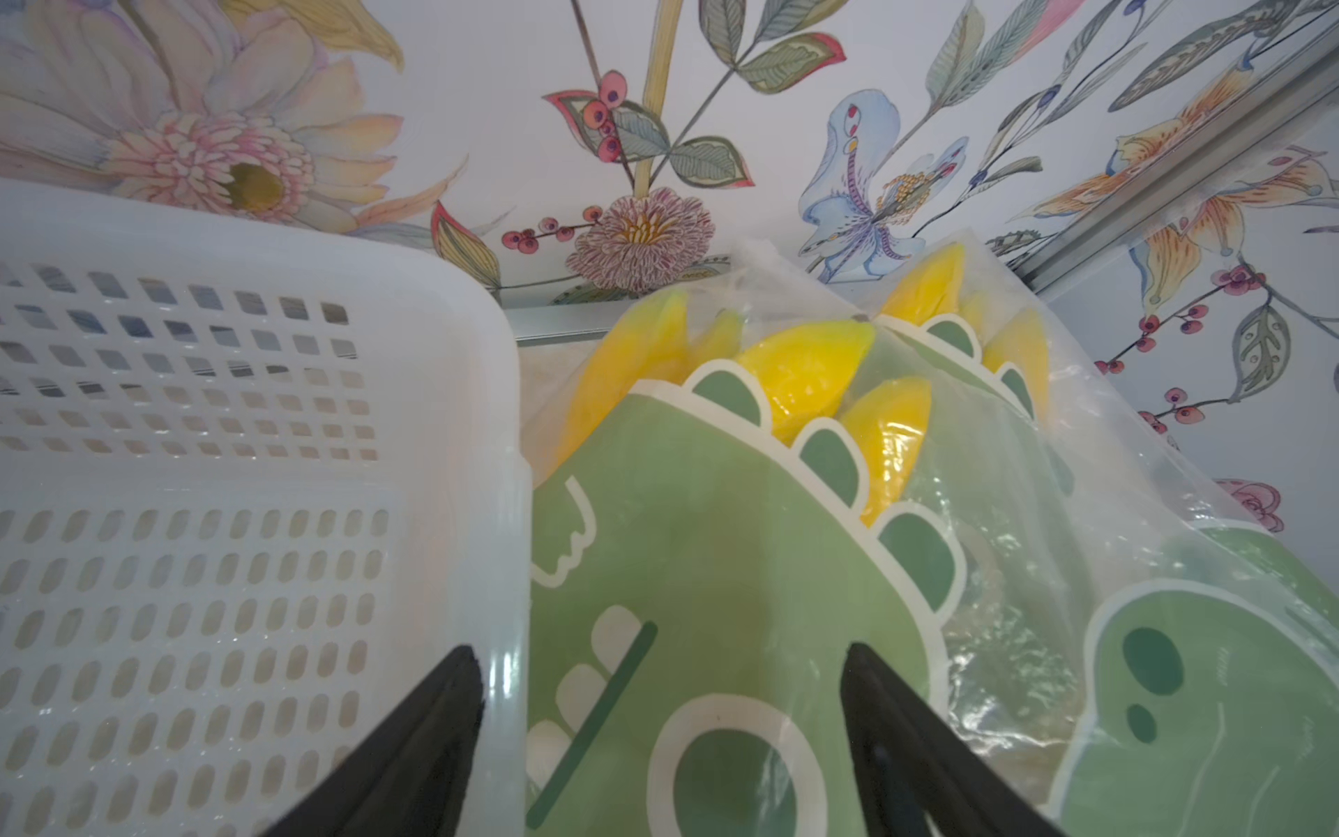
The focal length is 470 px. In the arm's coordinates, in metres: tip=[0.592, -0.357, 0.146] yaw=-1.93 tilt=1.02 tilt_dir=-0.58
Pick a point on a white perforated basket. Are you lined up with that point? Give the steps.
White perforated basket: pixel (267, 475)
Going straight down, the gripper lands at: (633, 676)
Offset right in the picture ≈ -0.127 m
Offset up in the picture ≈ 0.069 m
Picture right, in the arm's axes = (cos(yaw), sin(yaw)) = (cos(-1.93), sin(-1.93)) = (-0.352, -0.936)
Picture up, in the arm's axes = (-sin(yaw), cos(yaw)) = (0.936, -0.352)
Move = offset right × picture right + offset up × picture up = -0.127 × (-0.352, -0.936) + 0.069 × (0.936, -0.352) = (0.109, 0.095) m
New position = tip + move = (0.592, -0.357) + (0.109, 0.095) = (0.701, -0.262) m
Length of the move = √(0.109² + 0.095²) = 0.145 m
Lined up (within 0.02 m)? 0.145 ≥ 0.02, so no
